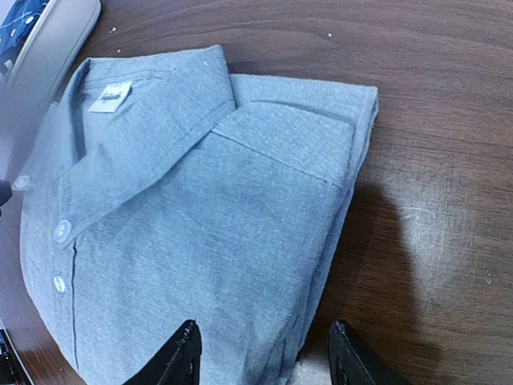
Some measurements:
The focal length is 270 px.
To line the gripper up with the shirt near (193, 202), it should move 3.0 cm to the left and 3.8 cm up.
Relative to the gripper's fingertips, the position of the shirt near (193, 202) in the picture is higher.
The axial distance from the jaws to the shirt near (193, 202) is 3.7 cm.
